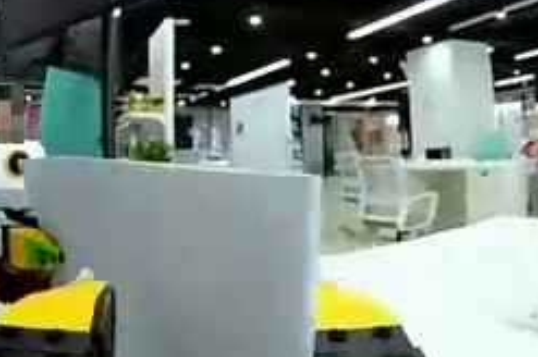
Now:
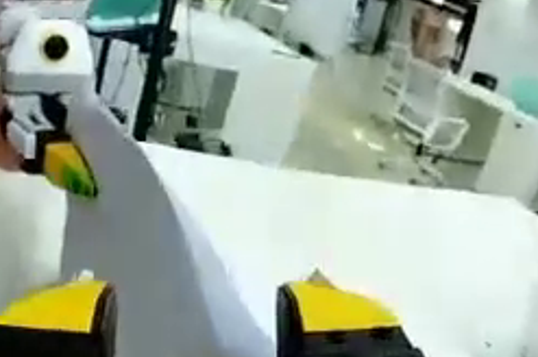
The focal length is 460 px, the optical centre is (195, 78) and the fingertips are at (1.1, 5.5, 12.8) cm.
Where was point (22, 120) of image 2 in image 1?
out of view
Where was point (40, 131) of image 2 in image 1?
[5, 225]
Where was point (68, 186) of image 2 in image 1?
[34, 258]
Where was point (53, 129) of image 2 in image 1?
[19, 224]
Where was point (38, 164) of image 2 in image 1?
[5, 255]
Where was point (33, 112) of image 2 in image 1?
out of view
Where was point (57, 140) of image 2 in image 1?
[22, 227]
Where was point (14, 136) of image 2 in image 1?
out of view
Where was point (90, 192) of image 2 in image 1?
[56, 258]
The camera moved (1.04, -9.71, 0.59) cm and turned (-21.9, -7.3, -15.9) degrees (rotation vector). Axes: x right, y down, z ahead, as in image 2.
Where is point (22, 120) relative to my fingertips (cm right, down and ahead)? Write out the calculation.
Same point in image 1: out of view, so can't triangulate
Depth ~ 32.6 cm
Right of the camera ~ -12.9 cm
Down from the camera ~ 3.2 cm
Offset = (right, down, depth) - fingertips = (-12.9, 3.2, 32.6) - (1.1, 5.5, 12.8) = (-14.0, -2.3, 19.8) cm
If I closed now, would that point be between the fingertips? no
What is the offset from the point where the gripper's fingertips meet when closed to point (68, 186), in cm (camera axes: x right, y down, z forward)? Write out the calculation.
Same point in image 1: (34, 258)
Lens distortion: large, but it mostly cancels out here
With the camera's turn undone = (34, 258) rotated by (21.9, 7.3, 15.9) degrees = (88, 35)
Shift in y = 35 - 186 = -151 px
Pixels from centre = 35 - 78 = -43 px
Depth = (focal length * move down - pixels from centre * move ahead) / shift = (460 * (-9.71) - (-43) * 0.59) / (-151) = (-4466.6 - (-25.37)) / (-151) = -4441.23 / (-151) = 29.4 cm
Right of the camera ~ -8.5 cm
Down from the camera ~ 7.2 cm
Offset = (right, down, depth) - fingertips = (-8.5, 7.2, 29.4) - (1.1, 5.5, 12.8) = (-9.6, 1.7, 16.6) cm
If I closed now, would that point be between the fingertips? no
